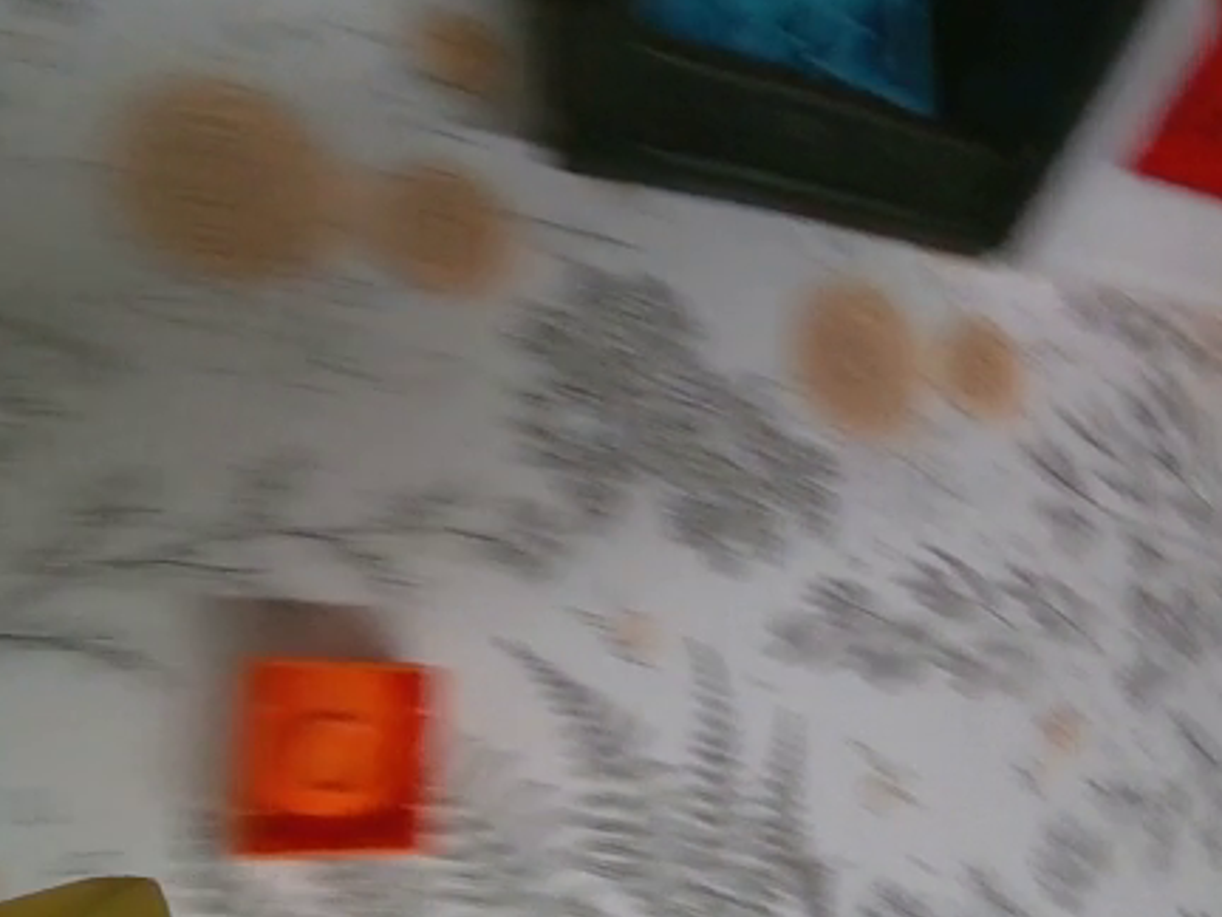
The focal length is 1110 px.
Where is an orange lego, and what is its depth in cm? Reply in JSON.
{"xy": [329, 728], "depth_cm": 18.1}
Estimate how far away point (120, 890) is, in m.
0.09
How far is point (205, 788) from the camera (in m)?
0.19
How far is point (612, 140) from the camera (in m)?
0.20
